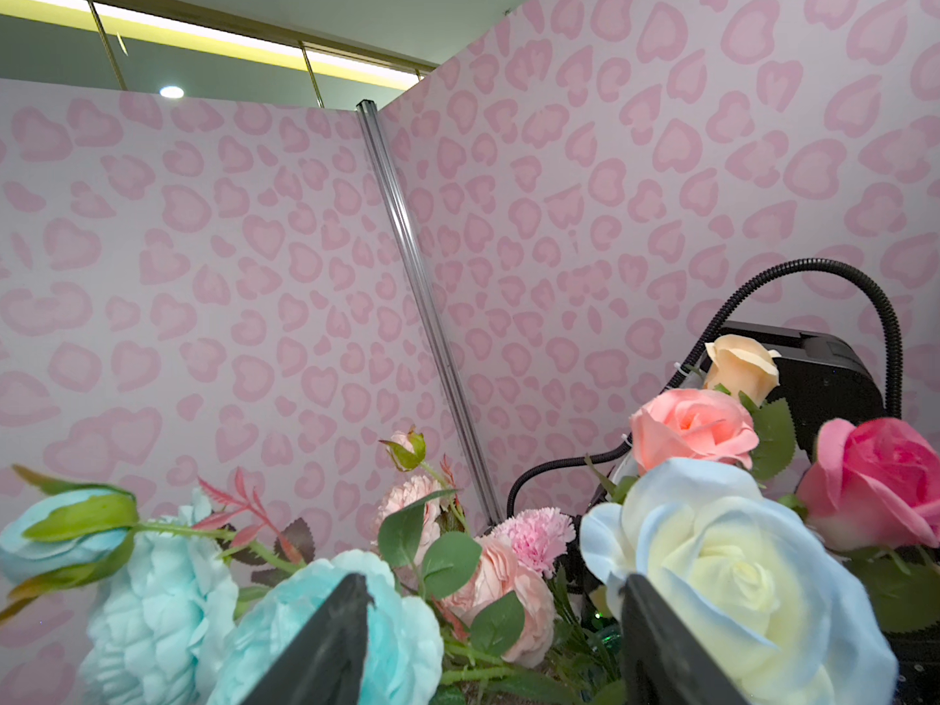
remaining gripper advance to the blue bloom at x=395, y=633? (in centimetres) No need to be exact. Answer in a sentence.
Along the gripper's pointing direction, the blue bloom at x=395, y=633 lies ahead of the fingertips by 3 cm.

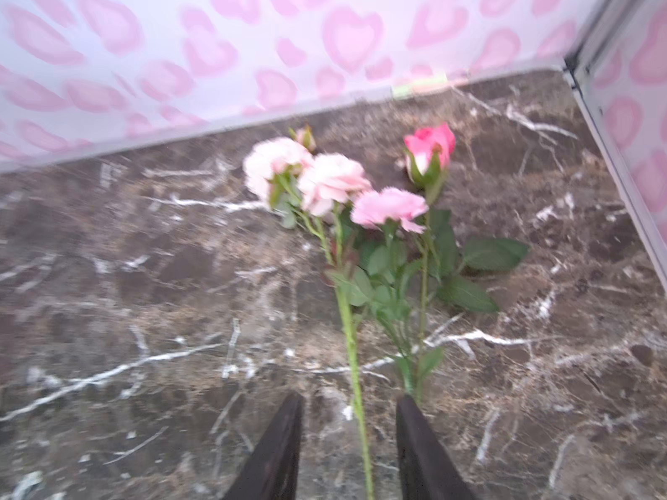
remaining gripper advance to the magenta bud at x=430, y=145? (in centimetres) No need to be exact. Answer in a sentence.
Along the gripper's pointing direction, the magenta bud at x=430, y=145 lies ahead of the fingertips by 24 cm.

